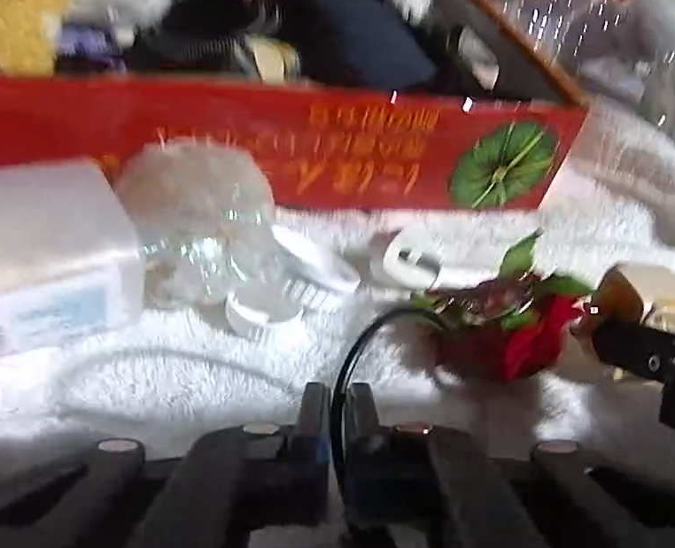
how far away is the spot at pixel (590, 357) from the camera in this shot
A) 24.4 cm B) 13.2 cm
A
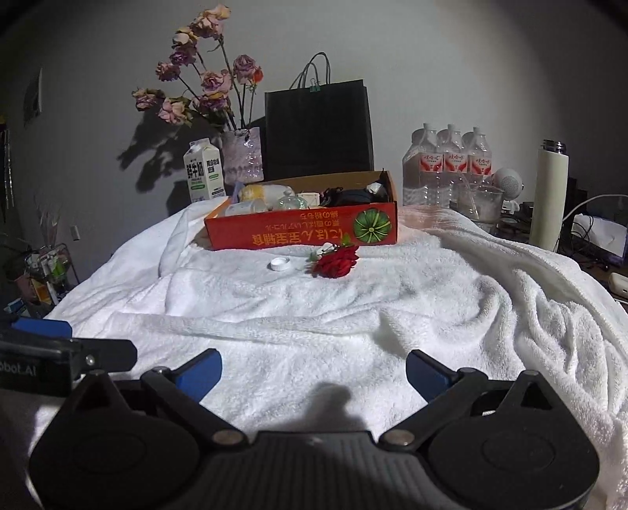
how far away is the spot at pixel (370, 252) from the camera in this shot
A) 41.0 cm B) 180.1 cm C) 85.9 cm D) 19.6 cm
A
